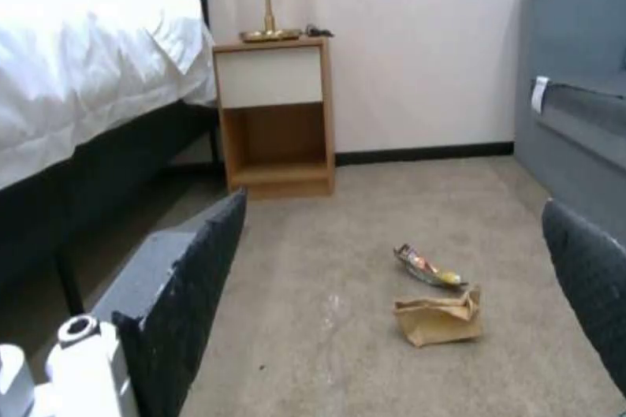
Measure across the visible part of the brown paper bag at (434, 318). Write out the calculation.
True size ≈ 15.9 cm
Opposite edges: (400, 325), (477, 311)
Size in pixels = √((477 − 400)² + (325 − 311)²) = 78 px
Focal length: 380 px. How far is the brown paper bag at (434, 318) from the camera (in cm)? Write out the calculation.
Depth = focal length × true size ÷ size in pixels = 380 × 15.9 ÷ 78 = 77.5 cm
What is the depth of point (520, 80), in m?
1.65
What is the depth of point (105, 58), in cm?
82.2
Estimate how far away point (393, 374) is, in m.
0.73
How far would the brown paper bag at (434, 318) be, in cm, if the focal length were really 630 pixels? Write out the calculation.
Depth = focal length × true size ÷ size in pixels = 630 × 15.9 ÷ 78 = 128.4 cm
